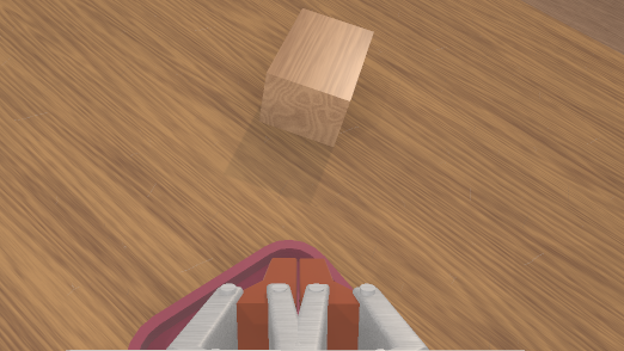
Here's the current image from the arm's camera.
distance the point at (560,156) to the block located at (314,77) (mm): 211
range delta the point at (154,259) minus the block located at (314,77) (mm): -49
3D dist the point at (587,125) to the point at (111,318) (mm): 394
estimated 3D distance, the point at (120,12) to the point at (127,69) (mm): 70
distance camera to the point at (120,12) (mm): 373
